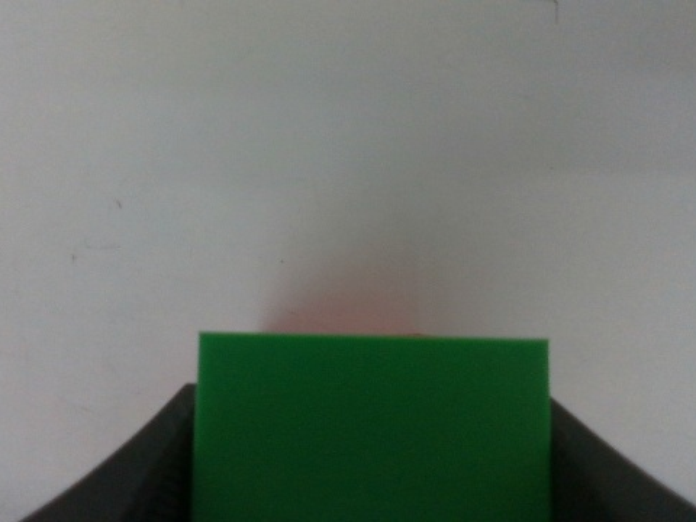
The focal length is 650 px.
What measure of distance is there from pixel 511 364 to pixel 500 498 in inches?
3.30

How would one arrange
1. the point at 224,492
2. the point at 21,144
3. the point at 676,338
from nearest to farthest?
1. the point at 224,492
2. the point at 21,144
3. the point at 676,338

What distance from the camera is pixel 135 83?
187 mm

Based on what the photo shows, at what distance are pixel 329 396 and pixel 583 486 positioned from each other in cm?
3.9

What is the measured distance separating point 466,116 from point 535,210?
3.6cm

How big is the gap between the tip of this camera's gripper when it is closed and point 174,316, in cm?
8.6

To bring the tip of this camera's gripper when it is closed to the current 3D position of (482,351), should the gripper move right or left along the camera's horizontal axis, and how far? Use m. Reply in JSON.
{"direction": "right", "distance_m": 0.020}

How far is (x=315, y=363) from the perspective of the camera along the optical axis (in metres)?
0.11

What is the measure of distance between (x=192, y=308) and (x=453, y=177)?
87mm

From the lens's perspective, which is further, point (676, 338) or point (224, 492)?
point (676, 338)

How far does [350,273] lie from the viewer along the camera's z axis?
0.633 feet

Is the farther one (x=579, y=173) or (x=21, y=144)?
(x=579, y=173)

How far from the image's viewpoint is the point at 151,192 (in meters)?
0.19

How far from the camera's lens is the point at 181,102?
188 millimetres

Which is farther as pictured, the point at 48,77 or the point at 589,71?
the point at 589,71

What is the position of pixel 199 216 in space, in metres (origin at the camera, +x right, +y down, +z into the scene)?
(-0.043, -0.013, 0.187)

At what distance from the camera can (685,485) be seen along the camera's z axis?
20.3 cm

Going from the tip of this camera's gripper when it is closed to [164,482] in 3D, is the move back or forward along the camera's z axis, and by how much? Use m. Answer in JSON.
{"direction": "back", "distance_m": 0.032}

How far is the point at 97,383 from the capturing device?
0.18m

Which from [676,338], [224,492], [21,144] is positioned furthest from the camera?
[676,338]

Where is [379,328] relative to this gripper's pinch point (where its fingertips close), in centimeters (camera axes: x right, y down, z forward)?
(0.7, -1.1, 7.4)

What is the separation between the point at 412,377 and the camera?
10.7 cm

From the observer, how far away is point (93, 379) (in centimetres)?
18.3

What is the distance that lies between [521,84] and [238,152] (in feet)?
0.29

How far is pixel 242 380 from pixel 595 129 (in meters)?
0.15

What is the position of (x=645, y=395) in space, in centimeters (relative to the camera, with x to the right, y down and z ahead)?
(9.0, 4.1, 20.4)

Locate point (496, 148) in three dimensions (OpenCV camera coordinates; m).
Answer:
(0.045, -0.034, 0.203)
